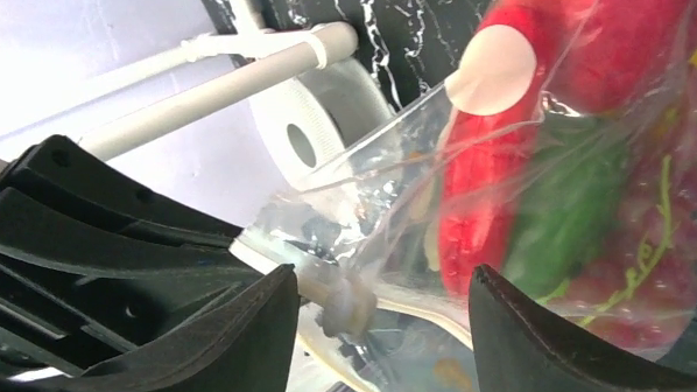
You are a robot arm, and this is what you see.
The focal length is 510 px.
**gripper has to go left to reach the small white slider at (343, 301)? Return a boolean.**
True

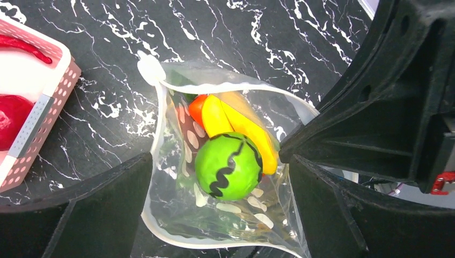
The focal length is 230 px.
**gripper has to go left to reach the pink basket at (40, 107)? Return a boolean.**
True

